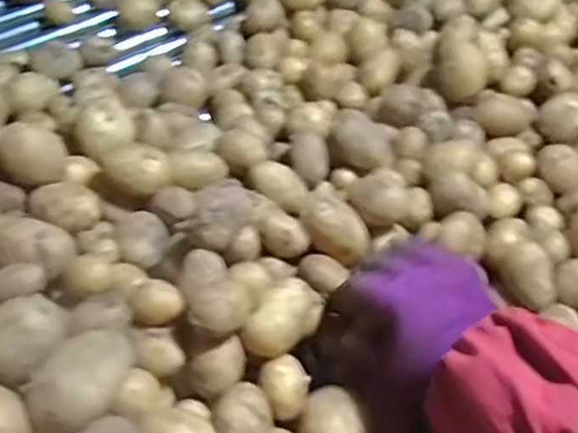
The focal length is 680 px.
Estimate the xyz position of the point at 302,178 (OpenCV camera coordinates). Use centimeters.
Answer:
(1.2, -3.4, 61.1)

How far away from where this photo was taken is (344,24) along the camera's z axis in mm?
785

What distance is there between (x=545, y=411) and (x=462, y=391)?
0.160 ft

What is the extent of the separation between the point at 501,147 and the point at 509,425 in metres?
0.39

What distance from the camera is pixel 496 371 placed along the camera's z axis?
0.38 m

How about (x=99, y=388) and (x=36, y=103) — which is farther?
(x=36, y=103)

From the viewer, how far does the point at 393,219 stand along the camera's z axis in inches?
23.00

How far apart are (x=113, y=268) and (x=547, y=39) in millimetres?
525

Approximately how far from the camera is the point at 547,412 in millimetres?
358

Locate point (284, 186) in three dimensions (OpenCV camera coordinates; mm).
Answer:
(-4, -26, 594)

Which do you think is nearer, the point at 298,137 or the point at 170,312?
the point at 170,312

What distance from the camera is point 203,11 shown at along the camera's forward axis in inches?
31.96

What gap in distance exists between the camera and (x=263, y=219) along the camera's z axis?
549 millimetres

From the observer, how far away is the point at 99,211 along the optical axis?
560 millimetres

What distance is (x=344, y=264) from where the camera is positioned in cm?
55.7

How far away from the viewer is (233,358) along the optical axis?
0.50m

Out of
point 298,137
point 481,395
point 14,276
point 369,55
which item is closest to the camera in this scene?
point 481,395

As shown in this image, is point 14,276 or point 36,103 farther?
point 36,103

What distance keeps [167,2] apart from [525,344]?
2.013 feet

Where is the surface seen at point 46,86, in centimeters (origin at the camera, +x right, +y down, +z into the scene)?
(-24.7, -13.2, 69.6)

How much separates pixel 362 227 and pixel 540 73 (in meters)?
0.29

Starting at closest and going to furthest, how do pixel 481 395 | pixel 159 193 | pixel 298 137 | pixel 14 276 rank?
pixel 481 395 → pixel 14 276 → pixel 159 193 → pixel 298 137

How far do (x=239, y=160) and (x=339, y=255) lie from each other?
5.30 inches
